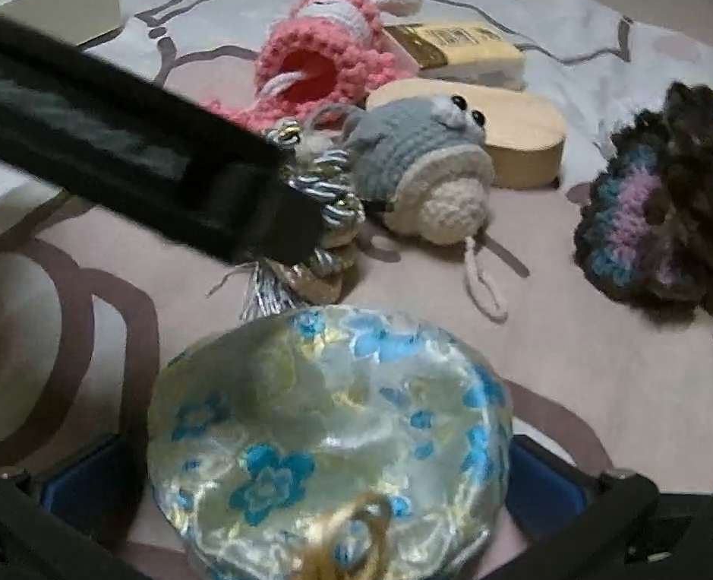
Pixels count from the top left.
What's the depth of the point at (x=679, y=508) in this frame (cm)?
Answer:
approx. 7.7 cm
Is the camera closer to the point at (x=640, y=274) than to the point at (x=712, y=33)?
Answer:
yes
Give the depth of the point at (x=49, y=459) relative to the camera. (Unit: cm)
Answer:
approx. 12.8 cm
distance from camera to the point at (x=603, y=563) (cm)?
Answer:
approx. 6.6 cm
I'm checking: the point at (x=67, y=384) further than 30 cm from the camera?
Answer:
no
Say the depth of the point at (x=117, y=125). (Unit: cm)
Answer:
approx. 7.1 cm
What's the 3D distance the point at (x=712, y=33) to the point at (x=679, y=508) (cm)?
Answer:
approx. 68.1 cm
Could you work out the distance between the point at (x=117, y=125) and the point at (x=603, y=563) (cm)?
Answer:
approx. 9.0 cm
